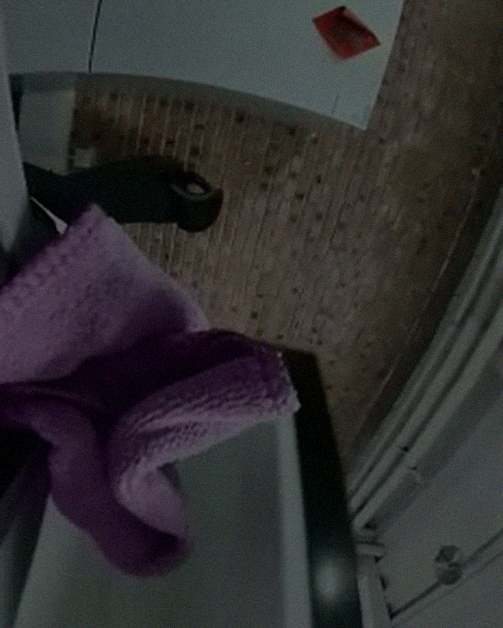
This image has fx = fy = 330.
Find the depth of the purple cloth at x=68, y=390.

8.2 cm

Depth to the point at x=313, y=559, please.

8.7 cm

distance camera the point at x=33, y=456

7.2 cm

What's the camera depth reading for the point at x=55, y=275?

7.2 cm

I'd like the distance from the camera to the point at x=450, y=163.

139.7 cm

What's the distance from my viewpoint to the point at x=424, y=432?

151.1 cm

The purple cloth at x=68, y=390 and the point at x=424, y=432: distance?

179.9 cm

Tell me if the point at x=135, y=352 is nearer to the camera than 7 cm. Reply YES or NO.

NO

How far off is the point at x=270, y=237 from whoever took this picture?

152.0 cm

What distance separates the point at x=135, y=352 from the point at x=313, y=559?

8.8 cm

